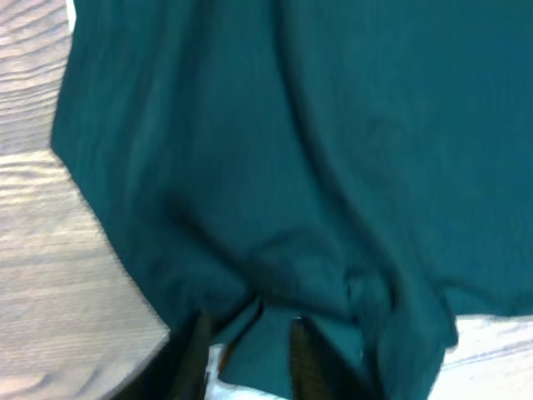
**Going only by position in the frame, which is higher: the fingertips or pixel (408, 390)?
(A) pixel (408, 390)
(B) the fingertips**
(B)

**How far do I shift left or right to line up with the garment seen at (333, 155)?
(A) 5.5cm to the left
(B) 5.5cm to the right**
(B)

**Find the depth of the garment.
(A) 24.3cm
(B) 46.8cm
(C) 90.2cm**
(A)

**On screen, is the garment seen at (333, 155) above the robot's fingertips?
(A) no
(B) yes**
(B)

